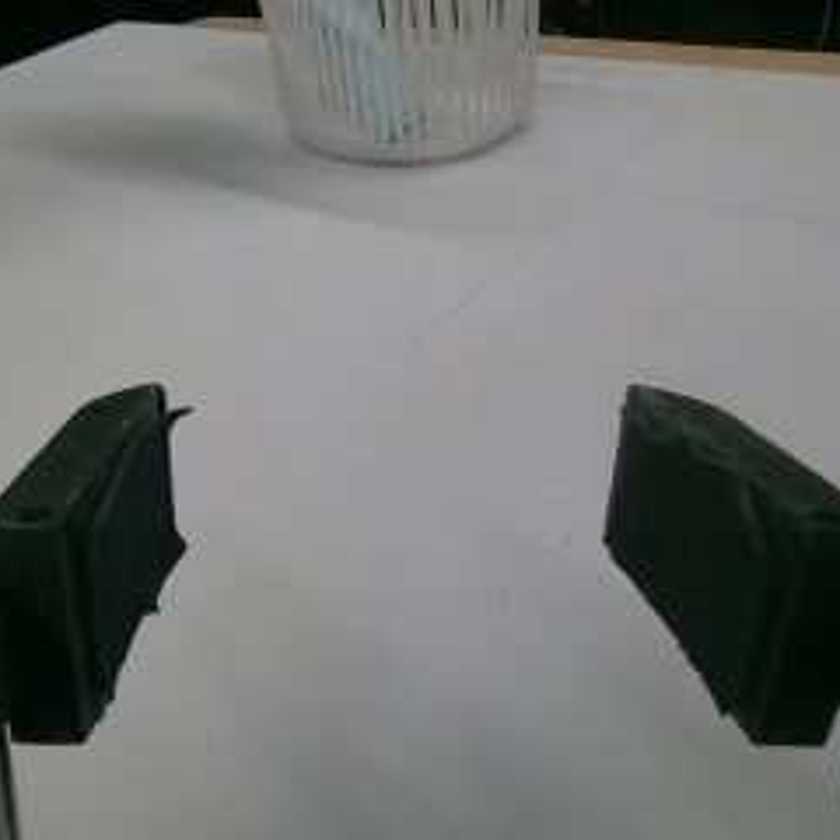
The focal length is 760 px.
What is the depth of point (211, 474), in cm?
20.9
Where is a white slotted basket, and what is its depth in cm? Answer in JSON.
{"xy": [400, 71], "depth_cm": 31.8}
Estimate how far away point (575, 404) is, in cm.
21.1
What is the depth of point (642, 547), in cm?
9.6
